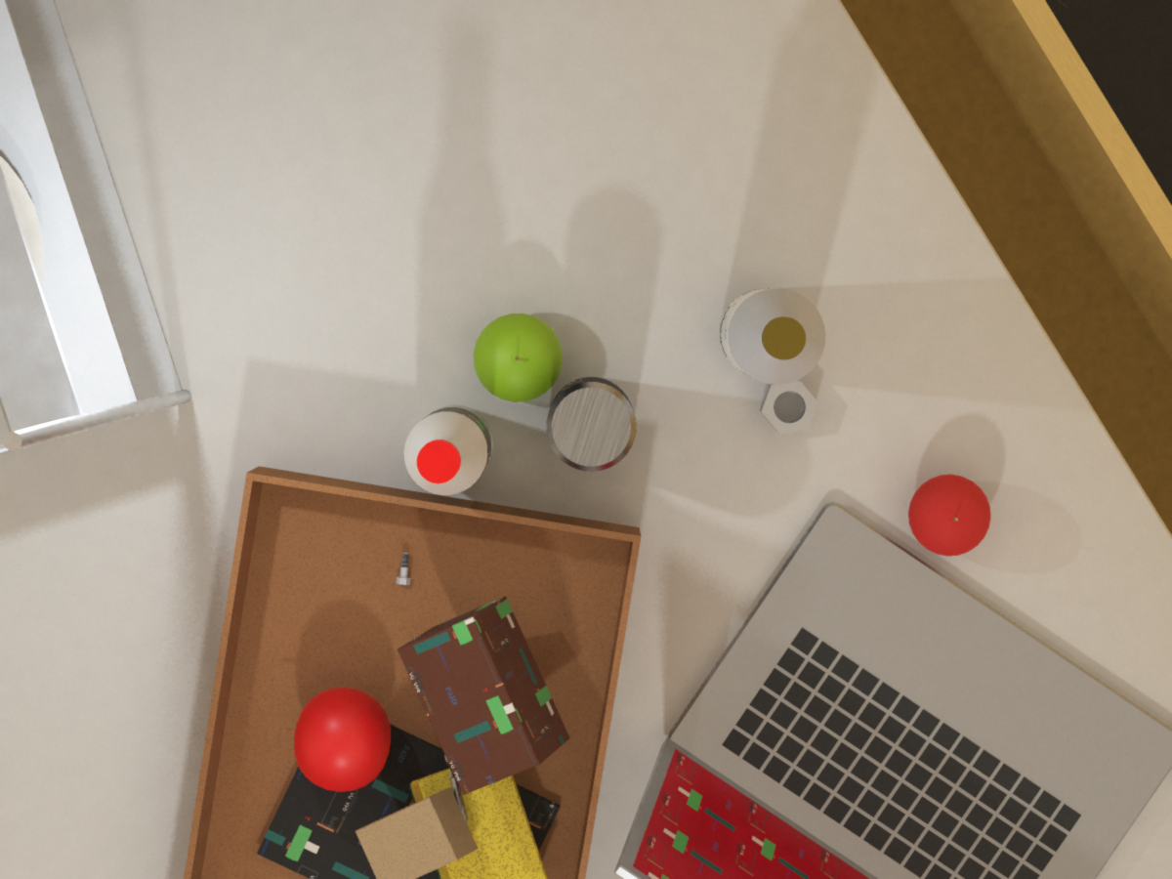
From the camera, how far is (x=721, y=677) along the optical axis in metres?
2.10

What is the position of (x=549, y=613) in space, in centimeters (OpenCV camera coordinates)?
(-2.9, 13.6, 210.4)

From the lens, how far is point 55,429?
1562mm

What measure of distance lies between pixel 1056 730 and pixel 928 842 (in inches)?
5.22

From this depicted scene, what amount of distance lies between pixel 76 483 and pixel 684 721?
508 millimetres

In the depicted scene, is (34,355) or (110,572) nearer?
(34,355)

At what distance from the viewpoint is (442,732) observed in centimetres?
199.3

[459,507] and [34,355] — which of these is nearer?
[34,355]

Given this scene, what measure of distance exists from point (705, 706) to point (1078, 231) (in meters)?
0.51

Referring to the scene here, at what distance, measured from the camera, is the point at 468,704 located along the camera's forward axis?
1984 mm

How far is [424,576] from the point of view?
210.3cm

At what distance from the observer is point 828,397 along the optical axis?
2098 millimetres

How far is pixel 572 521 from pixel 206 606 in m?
0.30

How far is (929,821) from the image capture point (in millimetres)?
2103

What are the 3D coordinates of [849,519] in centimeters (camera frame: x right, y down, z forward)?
(20.4, 6.2, 209.1)

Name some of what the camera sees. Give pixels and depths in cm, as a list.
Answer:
- box (484, 695): 197.9 cm

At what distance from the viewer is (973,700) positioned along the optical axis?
6.885 feet
